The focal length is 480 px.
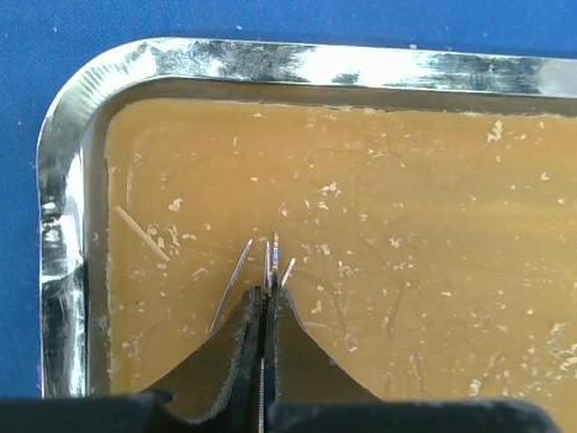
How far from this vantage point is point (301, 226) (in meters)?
0.156

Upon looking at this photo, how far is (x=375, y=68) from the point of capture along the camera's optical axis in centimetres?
14.5

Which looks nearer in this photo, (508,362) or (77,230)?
(77,230)

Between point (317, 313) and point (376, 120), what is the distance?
0.066 metres

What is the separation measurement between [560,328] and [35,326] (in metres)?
0.178

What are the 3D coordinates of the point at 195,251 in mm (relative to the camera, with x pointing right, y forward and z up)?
(-29, 153, -11)

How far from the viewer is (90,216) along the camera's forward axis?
0.142 meters

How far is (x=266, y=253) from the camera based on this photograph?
0.510 ft

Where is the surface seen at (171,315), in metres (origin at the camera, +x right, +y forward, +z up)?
(-0.037, 0.154, -0.031)

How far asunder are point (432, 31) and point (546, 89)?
42mm

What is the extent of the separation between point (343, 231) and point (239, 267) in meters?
0.036

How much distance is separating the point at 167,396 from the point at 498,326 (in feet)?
0.437

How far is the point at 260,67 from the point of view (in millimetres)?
141

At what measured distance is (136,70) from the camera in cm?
13.8

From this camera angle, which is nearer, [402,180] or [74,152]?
[74,152]

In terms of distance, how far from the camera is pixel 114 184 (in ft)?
0.484

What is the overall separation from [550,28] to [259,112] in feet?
0.341

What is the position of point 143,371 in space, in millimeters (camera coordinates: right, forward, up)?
(-46, 154, -50)

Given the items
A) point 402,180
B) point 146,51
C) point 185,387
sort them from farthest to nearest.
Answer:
point 402,180
point 146,51
point 185,387

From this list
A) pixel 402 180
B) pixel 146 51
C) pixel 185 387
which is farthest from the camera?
pixel 402 180

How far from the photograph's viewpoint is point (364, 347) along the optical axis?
0.532 feet

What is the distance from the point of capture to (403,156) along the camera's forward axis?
15.8 cm
